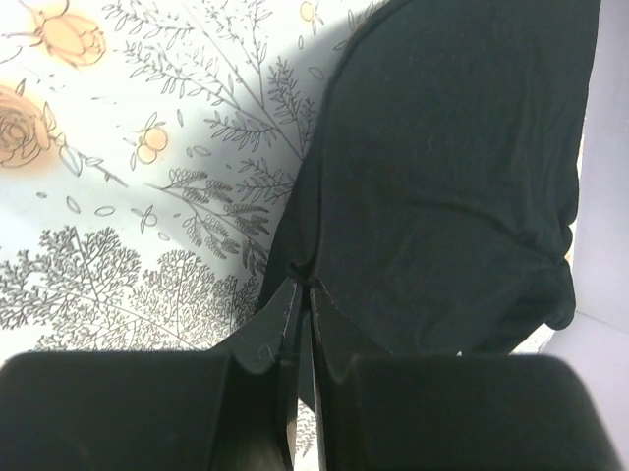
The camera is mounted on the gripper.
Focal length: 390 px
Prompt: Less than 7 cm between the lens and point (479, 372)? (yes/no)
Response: Yes.

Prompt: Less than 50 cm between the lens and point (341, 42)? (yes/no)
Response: Yes.

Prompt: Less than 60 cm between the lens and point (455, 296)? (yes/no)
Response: Yes.

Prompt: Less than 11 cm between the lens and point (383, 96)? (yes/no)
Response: No.

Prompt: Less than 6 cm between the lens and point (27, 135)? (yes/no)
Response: No.

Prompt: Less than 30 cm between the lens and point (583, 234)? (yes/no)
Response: No.

